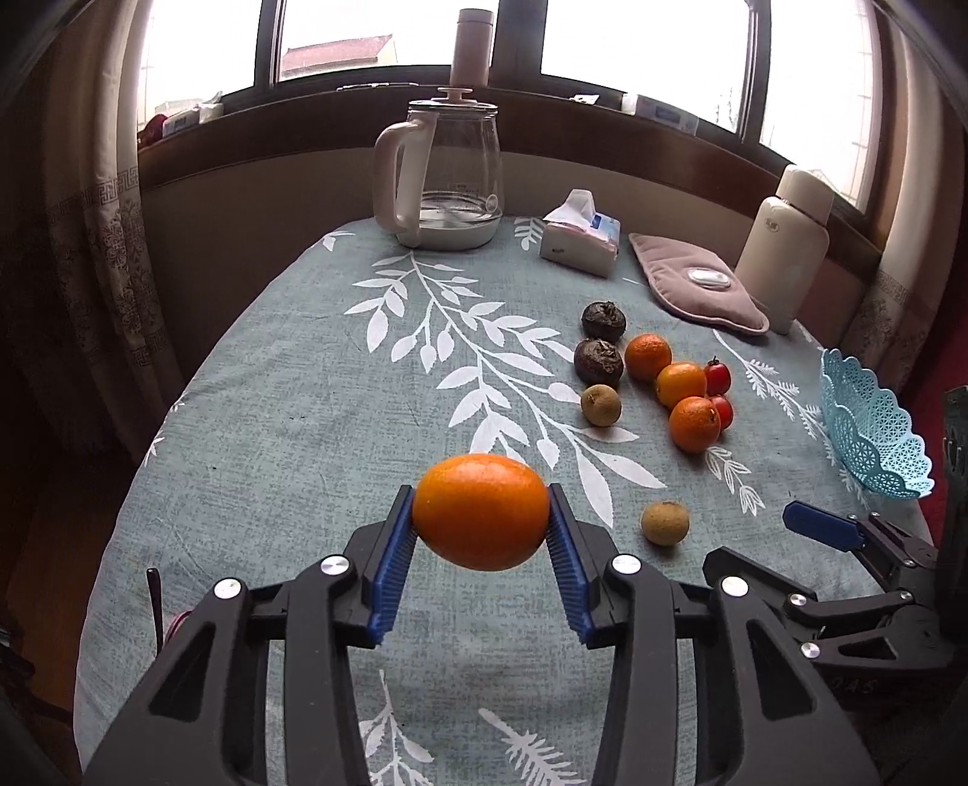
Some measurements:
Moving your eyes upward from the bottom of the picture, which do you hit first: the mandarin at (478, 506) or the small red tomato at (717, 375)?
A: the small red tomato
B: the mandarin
B
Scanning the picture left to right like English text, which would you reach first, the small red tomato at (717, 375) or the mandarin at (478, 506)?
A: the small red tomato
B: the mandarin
B
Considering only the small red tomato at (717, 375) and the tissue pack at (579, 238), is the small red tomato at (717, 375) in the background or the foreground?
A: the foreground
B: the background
A
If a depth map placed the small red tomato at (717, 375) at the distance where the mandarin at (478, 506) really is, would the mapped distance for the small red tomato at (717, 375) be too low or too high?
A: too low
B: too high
A
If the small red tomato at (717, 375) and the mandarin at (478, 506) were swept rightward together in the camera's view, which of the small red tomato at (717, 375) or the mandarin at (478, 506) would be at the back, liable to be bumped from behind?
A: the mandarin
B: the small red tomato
A
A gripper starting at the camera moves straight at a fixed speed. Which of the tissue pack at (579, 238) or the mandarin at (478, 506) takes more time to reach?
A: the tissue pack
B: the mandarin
A
